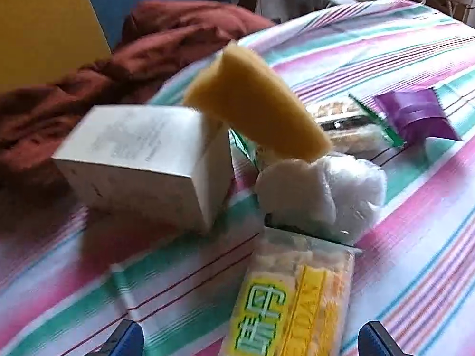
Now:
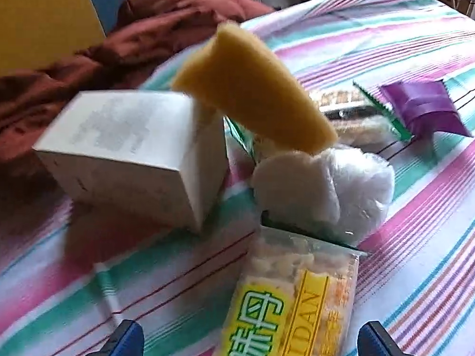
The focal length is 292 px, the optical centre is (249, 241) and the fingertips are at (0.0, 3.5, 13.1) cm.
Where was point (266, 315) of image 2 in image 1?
[270, 305]
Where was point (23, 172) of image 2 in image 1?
[39, 180]
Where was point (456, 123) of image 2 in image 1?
[446, 129]
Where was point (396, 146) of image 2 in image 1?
[389, 153]
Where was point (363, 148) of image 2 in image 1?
[356, 155]
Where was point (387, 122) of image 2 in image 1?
[380, 130]
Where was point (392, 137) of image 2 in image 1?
[385, 144]
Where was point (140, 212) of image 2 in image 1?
[153, 217]
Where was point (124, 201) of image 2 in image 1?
[137, 207]
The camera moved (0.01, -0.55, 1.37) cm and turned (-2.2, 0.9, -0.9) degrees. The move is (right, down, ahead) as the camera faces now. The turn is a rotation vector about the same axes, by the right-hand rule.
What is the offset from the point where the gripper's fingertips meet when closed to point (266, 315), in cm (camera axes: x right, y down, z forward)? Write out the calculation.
Same point in image 1: (270, 305)
Lens distortion: small
With the camera's turn undone = (270, 305) rotated by (2.2, -0.9, 0.9) degrees = (264, 294)
Parallax in y = 294 − 315 = -21 px
Pixels from centre = 294 − 241 = 53 px
Depth = (focal length × move down − pixels from centre × move ahead) ÷ parallax = (292 × (-0.55) − 53 × 1.37) ÷ (-21) = (-160.6 − 72.61) ÷ (-21) = -233.21 ÷ (-21) = 11.1 cm
Right of the camera = (x − centre x) × depth ÷ focal length = (266 − 249) × 11.1 ÷ 292 = 0.6 cm
Down from the camera = (y − centre y) × depth ÷ focal length = (315 − 241) × 11.1 ÷ 292 = 2.8 cm
Offset = (right, down, depth) − fingertips = (0.6, 2.8, 11.1) − (0.0, 3.5, 13.1) = (0.6, -0.7, -2.0) cm
Between the fingers? maybe
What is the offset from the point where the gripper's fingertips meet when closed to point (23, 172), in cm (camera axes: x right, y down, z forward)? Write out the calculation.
Same point in image 1: (39, 180)
Lens distortion: too large to triangulate
Depth by eye ≈ 14.5 cm
Right of the camera ≈ -14.8 cm
Down from the camera ≈ -4.6 cm
Offset = (right, down, depth) − fingertips = (-14.8, -4.6, 14.5) − (0.0, 3.5, 13.1) = (-14.8, -8.1, 1.4) cm
Between the fingers? no
